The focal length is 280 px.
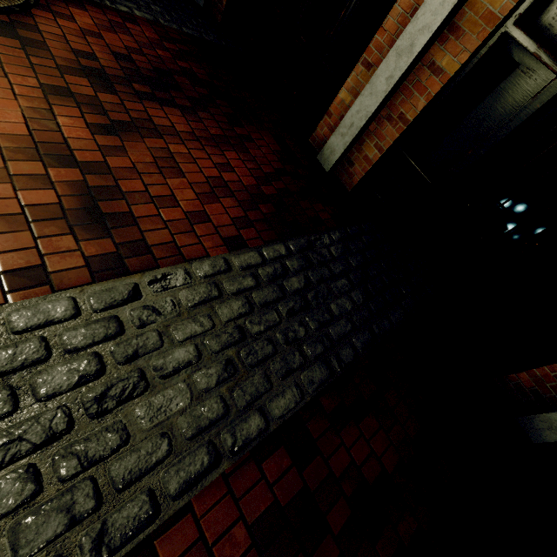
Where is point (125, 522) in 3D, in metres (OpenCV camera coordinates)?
(-0.67, 1.06, 1.21)

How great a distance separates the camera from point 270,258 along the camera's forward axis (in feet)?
8.14

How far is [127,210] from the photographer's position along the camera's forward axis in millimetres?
2064

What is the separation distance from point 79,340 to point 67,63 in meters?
2.72

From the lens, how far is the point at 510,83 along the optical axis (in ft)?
8.78

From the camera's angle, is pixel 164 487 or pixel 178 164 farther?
pixel 178 164

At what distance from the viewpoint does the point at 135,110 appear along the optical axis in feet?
8.82

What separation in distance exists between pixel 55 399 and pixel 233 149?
2793mm

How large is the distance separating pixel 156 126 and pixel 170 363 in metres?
2.34

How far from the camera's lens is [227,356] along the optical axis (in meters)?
1.83

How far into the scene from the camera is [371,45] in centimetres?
330

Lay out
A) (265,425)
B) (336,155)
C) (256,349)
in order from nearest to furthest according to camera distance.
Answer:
(265,425), (256,349), (336,155)

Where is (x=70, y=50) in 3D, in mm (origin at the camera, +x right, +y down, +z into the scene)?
(-2019, -2222, 2709)

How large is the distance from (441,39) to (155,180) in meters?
3.16

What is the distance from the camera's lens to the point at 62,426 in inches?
50.3

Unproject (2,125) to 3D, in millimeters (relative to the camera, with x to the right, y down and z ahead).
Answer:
(-1925, -1064, 1940)

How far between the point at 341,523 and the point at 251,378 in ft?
3.23

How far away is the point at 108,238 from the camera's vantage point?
1.89 metres

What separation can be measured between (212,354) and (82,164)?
5.68 ft

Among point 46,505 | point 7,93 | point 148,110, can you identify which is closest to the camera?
point 46,505

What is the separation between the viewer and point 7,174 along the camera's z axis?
70.5 inches

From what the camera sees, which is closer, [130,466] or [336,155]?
[130,466]

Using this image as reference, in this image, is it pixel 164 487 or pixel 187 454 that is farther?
pixel 187 454
